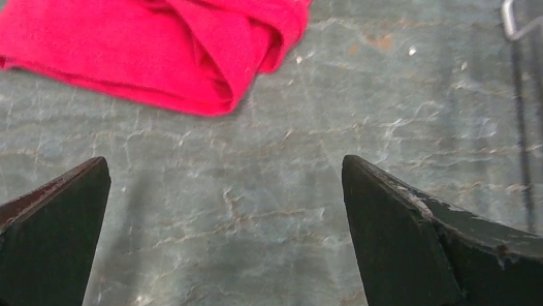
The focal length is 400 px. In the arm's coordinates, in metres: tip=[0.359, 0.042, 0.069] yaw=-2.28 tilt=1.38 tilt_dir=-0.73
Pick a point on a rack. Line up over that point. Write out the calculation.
Rack: at (510, 14)
Where the gripper would land: (215, 206)
Gap right in the image: about 0.192 m
Gap up in the image: about 0.126 m
Image right, in the arm's axes = (cos(yaw), sin(yaw)) = (cos(-2.28), sin(-2.28)) = (-0.651, -0.759)
Image up, in the arm's axes = (-sin(yaw), cos(yaw)) = (0.759, -0.651)
Move = gap right * image right + gap up * image up = 0.192 * (-0.651, -0.759) + 0.126 * (0.759, -0.651) = (-0.029, -0.228) m
Target = tip + move = (0.359, 0.042) + (-0.029, -0.228) = (0.330, -0.186) m
Distance to move = sqrt((-0.029)^2 + (-0.228)^2) = 0.230 m
Lined up already (within 0.02 m)? 0.230 >= 0.02, so no
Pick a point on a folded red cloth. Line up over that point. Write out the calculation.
Folded red cloth: at (152, 11)
Where the gripper would land: (215, 206)
Gap right in the image: about -0.036 m
Gap up in the image: about 0.099 m
Image right, in the arm's axes = (cos(yaw), sin(yaw)) = (cos(-2.28), sin(-2.28)) = (-0.651, -0.759)
Image up, in the arm's axes = (-sin(yaw), cos(yaw)) = (0.759, -0.651)
Move = gap right * image right + gap up * image up = -0.036 * (-0.651, -0.759) + 0.099 * (0.759, -0.651) = (0.099, -0.037) m
Target = tip + move = (0.359, 0.042) + (0.099, -0.037) = (0.458, 0.005) m
Distance to move = sqrt(0.099^2 + (-0.037)^2) = 0.106 m
Lined up already (within 0.02 m)? 0.106 >= 0.02, so no
